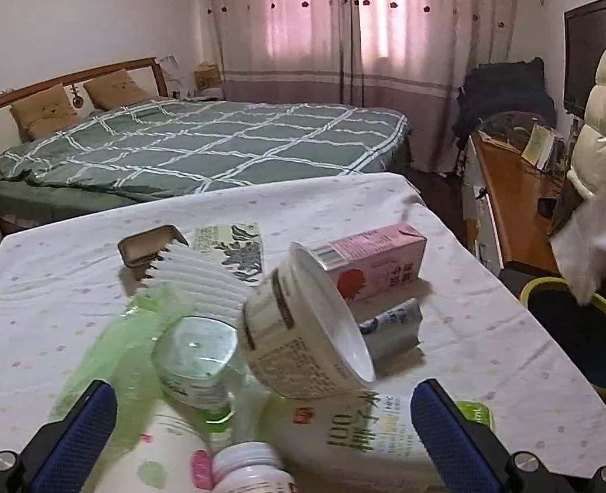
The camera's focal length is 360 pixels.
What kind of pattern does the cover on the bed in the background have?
White crisscrossing stripes

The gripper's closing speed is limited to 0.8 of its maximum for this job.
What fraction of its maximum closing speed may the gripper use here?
0.8 of its maximum

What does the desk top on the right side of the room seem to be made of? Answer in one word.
Wood

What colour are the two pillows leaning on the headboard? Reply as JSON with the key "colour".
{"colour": "brown"}

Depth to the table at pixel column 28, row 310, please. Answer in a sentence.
Measured from the camera, the table at pixel column 28, row 310 is 305 mm away.

